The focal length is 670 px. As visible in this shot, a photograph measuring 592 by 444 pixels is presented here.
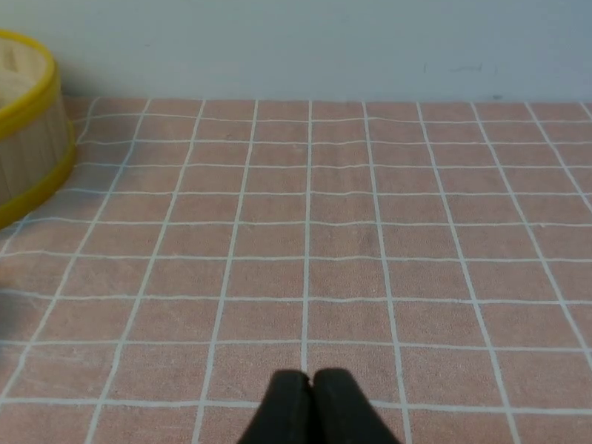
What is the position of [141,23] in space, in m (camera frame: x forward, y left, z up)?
(0.594, 0.135, 0.173)

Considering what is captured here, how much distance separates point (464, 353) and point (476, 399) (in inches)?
1.17

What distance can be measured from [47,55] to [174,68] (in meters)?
0.140

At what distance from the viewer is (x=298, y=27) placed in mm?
590

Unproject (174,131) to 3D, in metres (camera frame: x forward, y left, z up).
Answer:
(0.563, 0.102, 0.075)

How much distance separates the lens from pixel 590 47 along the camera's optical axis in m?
0.588

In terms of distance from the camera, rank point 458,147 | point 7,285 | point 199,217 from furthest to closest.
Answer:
1. point 458,147
2. point 199,217
3. point 7,285

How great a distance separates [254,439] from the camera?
0.088 m

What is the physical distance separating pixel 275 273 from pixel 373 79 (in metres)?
0.283

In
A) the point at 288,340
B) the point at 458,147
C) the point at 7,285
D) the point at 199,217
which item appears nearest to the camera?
the point at 288,340

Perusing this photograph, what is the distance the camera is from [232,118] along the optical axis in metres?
0.587

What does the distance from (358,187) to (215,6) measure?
222 millimetres

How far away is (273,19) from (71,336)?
1.142 feet

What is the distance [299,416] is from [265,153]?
0.438m

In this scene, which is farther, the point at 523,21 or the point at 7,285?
the point at 523,21

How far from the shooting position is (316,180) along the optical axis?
0.488 m

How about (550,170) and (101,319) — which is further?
(550,170)

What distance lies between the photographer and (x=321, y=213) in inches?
17.66

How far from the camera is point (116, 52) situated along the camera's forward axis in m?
0.610

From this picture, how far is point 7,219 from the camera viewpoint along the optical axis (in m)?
0.447

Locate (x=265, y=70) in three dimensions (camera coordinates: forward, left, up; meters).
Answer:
(0.613, 0.027, 0.137)

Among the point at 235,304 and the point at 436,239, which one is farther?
the point at 436,239

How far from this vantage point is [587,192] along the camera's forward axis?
465 millimetres
